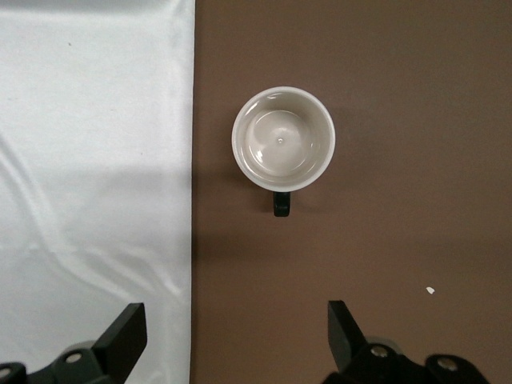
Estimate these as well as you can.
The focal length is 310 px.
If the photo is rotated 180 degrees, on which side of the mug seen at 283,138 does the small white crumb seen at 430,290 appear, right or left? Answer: Left
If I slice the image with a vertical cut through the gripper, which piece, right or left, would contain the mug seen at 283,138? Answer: Right
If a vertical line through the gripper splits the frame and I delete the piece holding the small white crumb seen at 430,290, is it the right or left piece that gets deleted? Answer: Right
